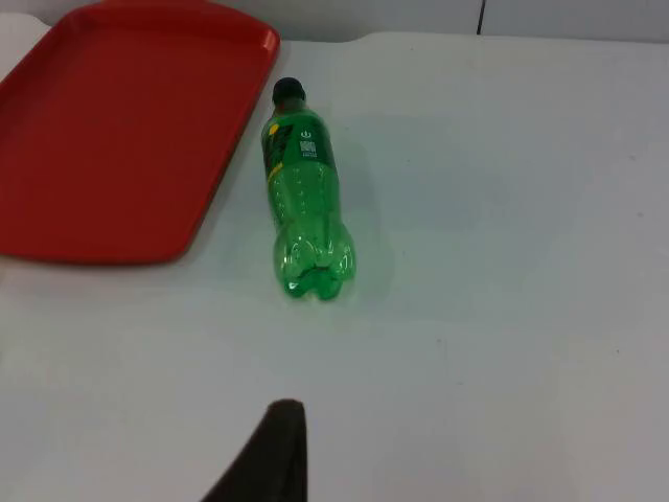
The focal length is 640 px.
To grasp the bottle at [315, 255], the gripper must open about 55 mm.
